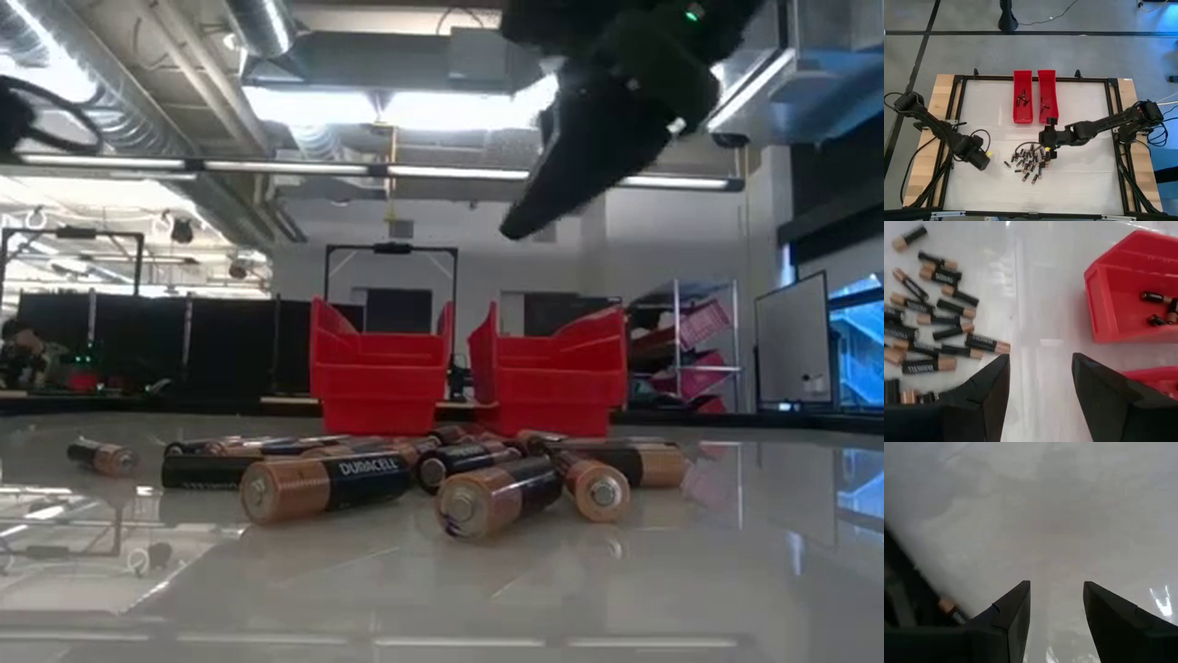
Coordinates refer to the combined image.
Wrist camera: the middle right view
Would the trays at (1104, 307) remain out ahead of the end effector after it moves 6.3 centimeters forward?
Yep
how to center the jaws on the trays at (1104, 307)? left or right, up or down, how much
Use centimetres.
8.3 centimeters to the right and 0.1 centimeters up in the gripper's own frame.
